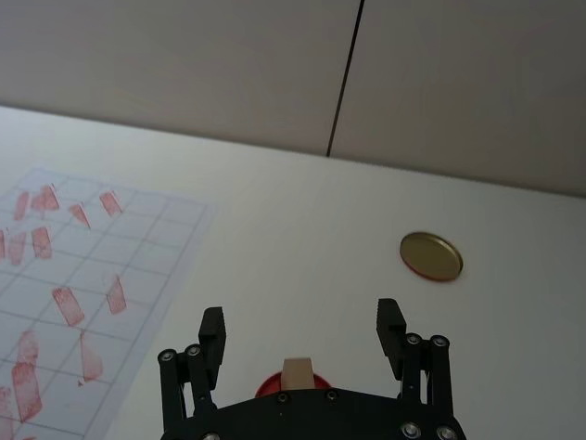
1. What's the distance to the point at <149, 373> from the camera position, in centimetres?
Depth: 26.0 cm.
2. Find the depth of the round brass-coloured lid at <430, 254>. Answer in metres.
I'd estimate 0.373 m.
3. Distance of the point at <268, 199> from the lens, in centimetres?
About 40.2 cm from the camera.
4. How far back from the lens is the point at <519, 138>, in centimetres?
The camera is 44.7 cm from the point at <519, 138>.
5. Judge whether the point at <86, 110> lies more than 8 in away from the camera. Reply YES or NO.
YES.
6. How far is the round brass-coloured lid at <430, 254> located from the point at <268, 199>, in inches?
The distance is about 7.1 in.
